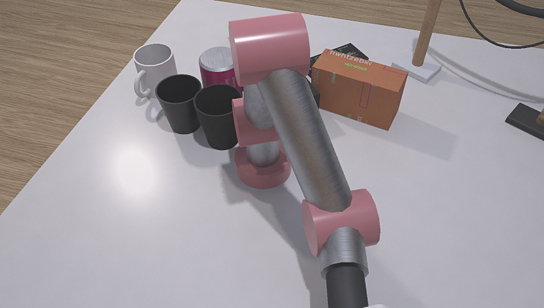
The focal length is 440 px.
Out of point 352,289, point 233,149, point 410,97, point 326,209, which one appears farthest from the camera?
point 410,97

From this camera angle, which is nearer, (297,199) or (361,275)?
(361,275)

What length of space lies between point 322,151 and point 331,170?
27mm

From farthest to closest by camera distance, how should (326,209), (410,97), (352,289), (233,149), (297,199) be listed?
(410,97)
(233,149)
(297,199)
(326,209)
(352,289)

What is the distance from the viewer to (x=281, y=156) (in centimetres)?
73.3

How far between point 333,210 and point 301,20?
222 millimetres

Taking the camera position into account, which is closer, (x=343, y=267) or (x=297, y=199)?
(x=343, y=267)

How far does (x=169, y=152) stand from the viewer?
2.590 feet

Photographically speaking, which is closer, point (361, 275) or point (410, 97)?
point (361, 275)

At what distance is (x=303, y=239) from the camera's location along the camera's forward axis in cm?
66.8

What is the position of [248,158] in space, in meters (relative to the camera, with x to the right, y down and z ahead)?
(-0.038, 0.007, 0.720)

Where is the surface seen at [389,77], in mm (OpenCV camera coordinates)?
(205, -133, 773)

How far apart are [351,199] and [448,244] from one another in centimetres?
21.7

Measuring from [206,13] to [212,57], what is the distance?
357 mm

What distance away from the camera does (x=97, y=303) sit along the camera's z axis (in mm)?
605

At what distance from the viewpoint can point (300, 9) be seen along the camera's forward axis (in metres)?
2.287

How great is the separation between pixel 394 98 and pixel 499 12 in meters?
1.870

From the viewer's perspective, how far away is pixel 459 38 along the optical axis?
101.4 cm

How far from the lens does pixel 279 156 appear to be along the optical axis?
732mm

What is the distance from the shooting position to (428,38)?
871mm

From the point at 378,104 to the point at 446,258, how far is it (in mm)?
286

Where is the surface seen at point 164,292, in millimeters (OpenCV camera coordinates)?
(-150, 192, 615)

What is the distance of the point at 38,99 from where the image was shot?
1842 millimetres
